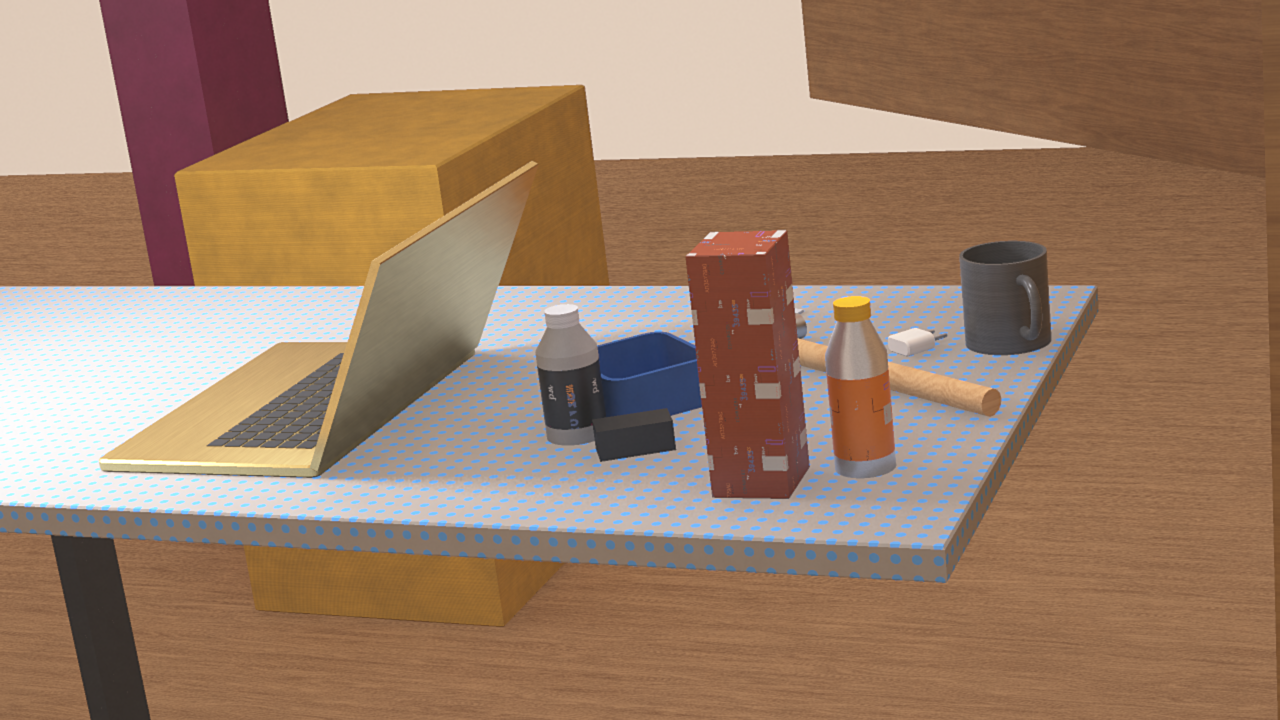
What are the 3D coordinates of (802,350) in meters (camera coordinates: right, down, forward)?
(0.153, -0.009, 1.981)

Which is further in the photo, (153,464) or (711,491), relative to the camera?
(153,464)

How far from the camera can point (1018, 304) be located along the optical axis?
194.9 cm

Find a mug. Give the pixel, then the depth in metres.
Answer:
[1005,297], 1.946 metres

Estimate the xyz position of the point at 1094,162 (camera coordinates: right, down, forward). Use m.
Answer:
(1.306, -0.567, 6.029)

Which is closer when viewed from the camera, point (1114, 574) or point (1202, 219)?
point (1114, 574)

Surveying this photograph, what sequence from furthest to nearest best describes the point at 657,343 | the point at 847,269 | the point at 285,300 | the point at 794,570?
the point at 847,269, the point at 285,300, the point at 657,343, the point at 794,570

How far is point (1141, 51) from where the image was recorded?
19.440ft

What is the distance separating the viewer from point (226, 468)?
6.200ft

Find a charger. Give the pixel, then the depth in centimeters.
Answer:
(913,341), 198.9 centimeters

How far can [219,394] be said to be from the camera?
208.7cm

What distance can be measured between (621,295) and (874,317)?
1.036 ft

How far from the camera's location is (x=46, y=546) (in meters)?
4.07

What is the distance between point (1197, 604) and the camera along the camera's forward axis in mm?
3269

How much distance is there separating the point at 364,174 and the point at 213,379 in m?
1.15

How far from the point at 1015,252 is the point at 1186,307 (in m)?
2.80

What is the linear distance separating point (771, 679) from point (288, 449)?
1.45 metres

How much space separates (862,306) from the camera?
1.68 meters

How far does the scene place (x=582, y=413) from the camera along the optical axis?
1858 mm
